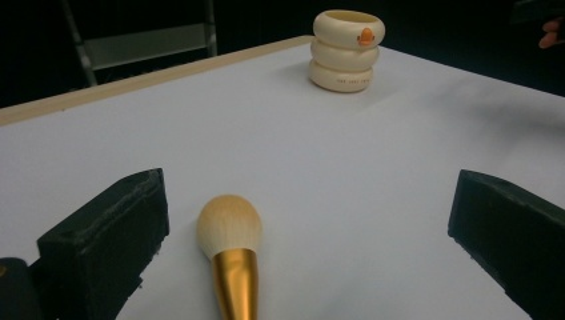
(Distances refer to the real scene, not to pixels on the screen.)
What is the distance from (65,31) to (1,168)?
142.6 cm

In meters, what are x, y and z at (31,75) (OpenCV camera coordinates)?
(-1.093, -0.370, 1.249)

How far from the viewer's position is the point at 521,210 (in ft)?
0.193

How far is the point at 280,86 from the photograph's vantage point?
443mm

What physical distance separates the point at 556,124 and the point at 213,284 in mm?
501

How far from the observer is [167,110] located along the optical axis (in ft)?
1.195

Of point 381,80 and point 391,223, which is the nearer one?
point 391,223

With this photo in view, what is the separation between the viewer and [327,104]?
1.329ft

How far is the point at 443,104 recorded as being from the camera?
0.432 metres

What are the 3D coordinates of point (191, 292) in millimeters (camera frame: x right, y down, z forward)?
(-60, 86, 188)

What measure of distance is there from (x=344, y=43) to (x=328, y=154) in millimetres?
172

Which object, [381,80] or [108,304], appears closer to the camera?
[108,304]

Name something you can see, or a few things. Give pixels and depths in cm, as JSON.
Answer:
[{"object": "brush", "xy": [229, 254], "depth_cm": 18.5}]

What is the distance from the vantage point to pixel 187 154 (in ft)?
0.984

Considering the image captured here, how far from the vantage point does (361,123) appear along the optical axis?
37.3 centimetres

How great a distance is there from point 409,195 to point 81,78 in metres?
1.704

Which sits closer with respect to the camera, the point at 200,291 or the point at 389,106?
the point at 200,291

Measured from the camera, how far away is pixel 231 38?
1763 mm
